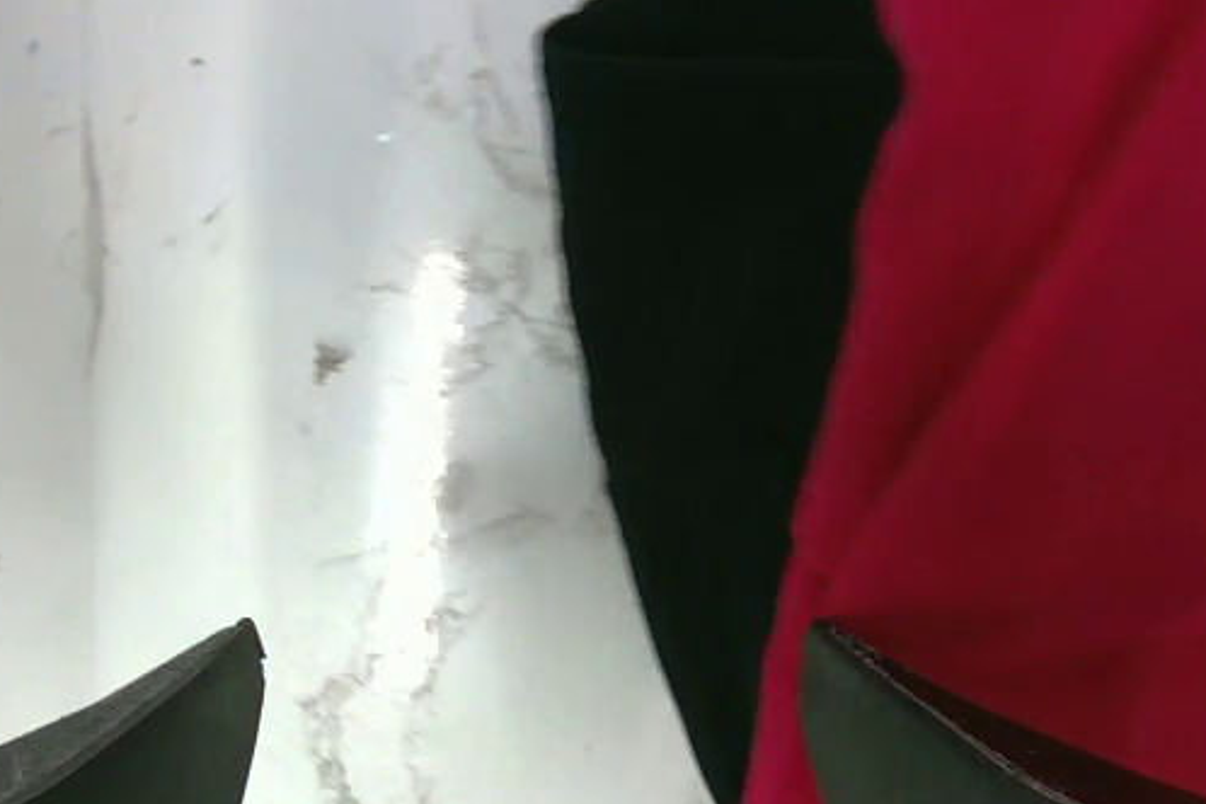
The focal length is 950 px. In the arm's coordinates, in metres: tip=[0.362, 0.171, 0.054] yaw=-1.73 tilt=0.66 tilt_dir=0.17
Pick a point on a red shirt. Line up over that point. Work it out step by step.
Red shirt: pixel (1078, 374)
Where the gripper would land: (578, 579)
Offset right in the image: about 0.077 m
Offset up in the image: about 0.045 m
Image right, in the arm's axes = (cos(yaw), sin(yaw)) = (cos(-1.73), sin(-1.73)) = (-0.159, -0.987)
Image up, in the arm's axes = (-sin(yaw), cos(yaw)) = (0.987, -0.159)
Move = offset right * image right + offset up * image up = 0.077 * (-0.159, -0.987) + 0.045 * (0.987, -0.159) = (0.032, -0.083) m
Target = tip + move = (0.362, 0.171) + (0.032, -0.083) = (0.394, 0.088) m
Length of the move = sqrt(0.032^2 + (-0.083)^2) = 0.089 m
Lined up already (within 0.02 m)? 0.089 >= 0.02, so no
